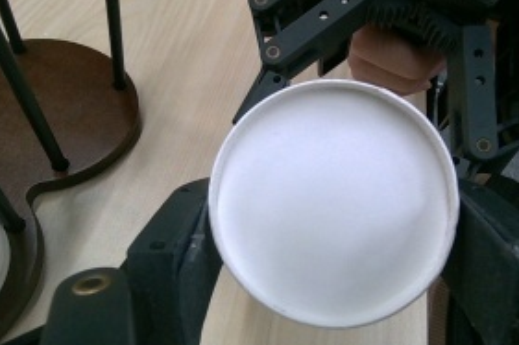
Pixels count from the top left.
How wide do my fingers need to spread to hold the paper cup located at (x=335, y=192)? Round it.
around 5cm

